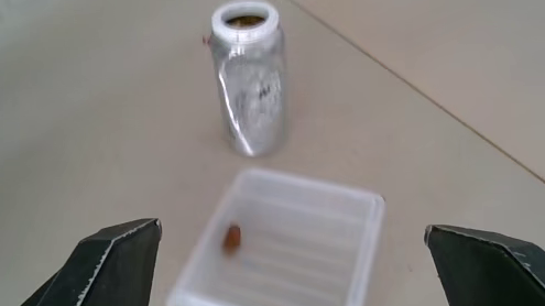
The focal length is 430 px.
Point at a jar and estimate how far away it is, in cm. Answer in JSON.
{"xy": [246, 41], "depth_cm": 29.3}
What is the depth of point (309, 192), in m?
0.326
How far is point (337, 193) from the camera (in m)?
0.323
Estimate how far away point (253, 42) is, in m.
0.294
